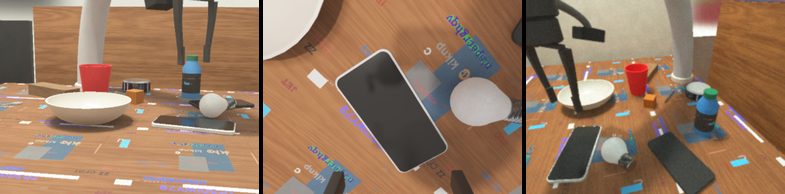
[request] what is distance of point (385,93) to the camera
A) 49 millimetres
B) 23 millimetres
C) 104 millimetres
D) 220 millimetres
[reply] D) 220 millimetres
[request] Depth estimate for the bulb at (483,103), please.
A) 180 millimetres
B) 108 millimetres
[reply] A) 180 millimetres
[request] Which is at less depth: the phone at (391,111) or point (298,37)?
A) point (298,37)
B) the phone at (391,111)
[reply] A) point (298,37)
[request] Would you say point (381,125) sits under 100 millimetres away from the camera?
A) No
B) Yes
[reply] A) No
